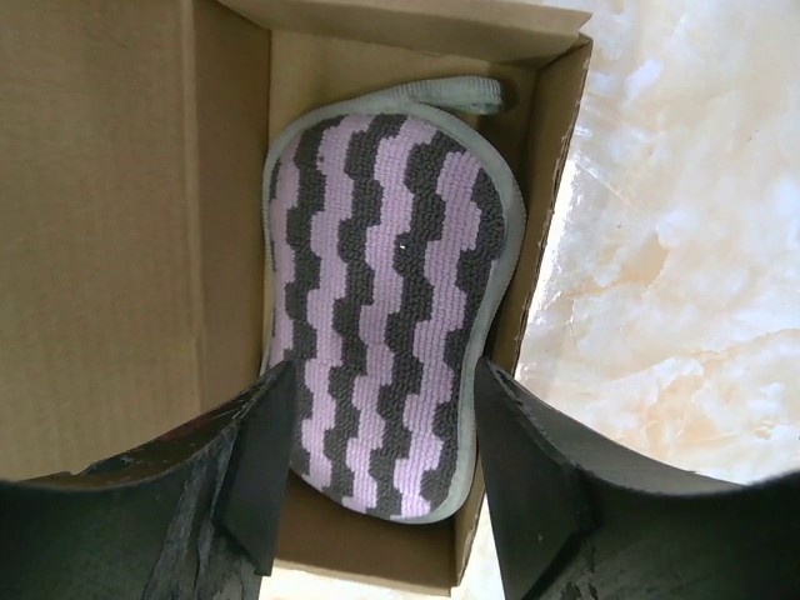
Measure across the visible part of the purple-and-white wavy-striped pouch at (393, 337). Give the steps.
Physical size: about 14.7 cm
Endpoints: (393, 88), (393, 520)
Apparent size = 520 - 88 = 432 px
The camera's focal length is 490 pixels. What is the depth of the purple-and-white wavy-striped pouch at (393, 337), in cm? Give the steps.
Distance from the camera = focal length * physical size / apparent size = 490 * 14.7 / 432 = 16.7 cm
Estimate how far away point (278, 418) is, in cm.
12.3
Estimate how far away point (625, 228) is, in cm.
18.0
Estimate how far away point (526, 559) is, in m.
0.090
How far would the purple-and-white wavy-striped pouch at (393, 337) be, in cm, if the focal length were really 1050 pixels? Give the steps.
Distance from the camera = focal length * physical size / apparent size = 1050 * 14.7 / 432 = 35.7 cm
